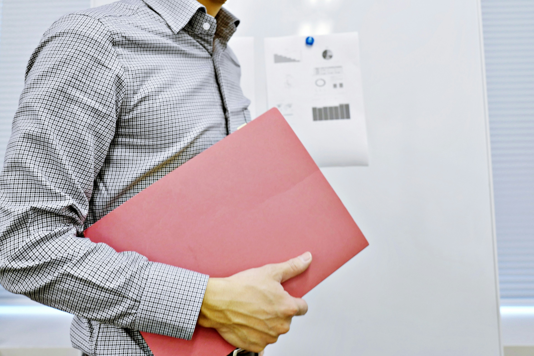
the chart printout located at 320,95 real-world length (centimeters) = 31.3
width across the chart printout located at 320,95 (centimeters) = 21.7
